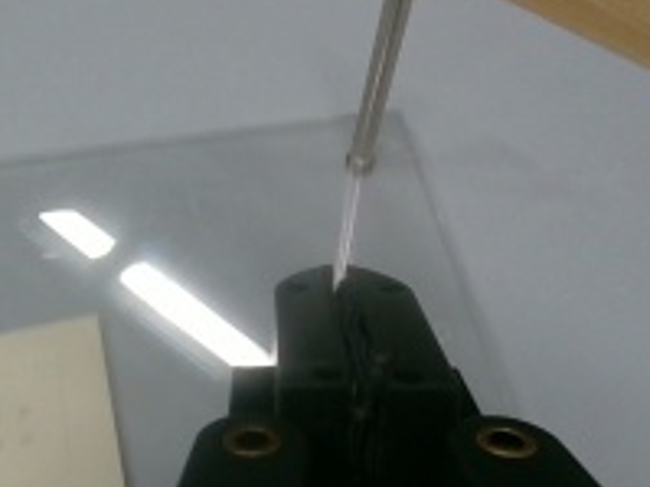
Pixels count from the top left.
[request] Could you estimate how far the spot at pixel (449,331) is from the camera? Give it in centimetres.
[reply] Roughly 17.3 cm.
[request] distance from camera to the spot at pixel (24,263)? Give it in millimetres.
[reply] Roughly 172 mm from the viewpoint.
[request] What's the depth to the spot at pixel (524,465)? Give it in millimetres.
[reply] I'd say 69 mm.
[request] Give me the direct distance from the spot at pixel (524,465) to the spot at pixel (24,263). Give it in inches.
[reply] Around 5.6 in.
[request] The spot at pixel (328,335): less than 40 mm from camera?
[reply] no
